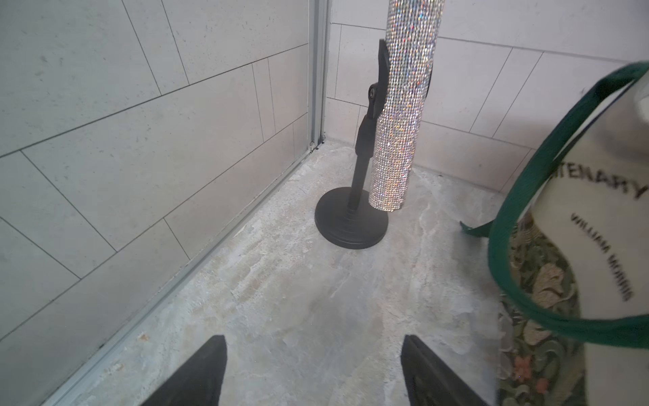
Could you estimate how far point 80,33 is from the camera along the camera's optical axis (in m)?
0.176

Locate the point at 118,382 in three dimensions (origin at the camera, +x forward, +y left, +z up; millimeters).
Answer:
(210, 185, -150)

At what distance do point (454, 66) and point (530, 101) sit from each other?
0.122 metres

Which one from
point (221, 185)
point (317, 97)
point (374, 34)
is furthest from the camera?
point (317, 97)

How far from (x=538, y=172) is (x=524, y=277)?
0.125 meters

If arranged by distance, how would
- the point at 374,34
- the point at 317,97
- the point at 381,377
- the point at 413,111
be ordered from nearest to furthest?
the point at 413,111
the point at 381,377
the point at 374,34
the point at 317,97

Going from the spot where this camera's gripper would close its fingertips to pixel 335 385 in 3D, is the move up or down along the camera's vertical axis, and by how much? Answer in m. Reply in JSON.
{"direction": "down", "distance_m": 0.104}

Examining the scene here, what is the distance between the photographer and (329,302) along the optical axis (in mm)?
264

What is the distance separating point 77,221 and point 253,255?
17.5cm

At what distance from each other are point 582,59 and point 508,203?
270 millimetres

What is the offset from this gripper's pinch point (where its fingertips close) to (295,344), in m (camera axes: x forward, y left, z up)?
(0.140, 0.023, -0.080)

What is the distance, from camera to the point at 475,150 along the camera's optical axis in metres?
0.415

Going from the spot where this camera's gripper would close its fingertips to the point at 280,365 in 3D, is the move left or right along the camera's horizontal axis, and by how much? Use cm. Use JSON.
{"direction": "left", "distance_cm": 3.6}

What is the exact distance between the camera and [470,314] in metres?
0.258

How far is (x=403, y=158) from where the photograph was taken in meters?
0.209

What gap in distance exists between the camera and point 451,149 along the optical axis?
435 mm

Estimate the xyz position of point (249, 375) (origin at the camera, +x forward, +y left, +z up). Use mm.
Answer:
(217, 65, -148)

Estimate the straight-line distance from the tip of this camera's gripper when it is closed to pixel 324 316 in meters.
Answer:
0.170

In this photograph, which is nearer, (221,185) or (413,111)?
(413,111)

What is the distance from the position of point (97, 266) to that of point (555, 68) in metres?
0.619

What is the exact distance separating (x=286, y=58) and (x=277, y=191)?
210 mm

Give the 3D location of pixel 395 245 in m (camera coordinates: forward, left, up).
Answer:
(0.321, -0.111, -0.047)

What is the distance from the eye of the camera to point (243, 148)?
1.202 ft

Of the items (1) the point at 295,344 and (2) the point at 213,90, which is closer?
(1) the point at 295,344

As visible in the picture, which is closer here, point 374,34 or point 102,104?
point 102,104

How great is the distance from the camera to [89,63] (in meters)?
0.185

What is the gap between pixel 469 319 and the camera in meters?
0.254
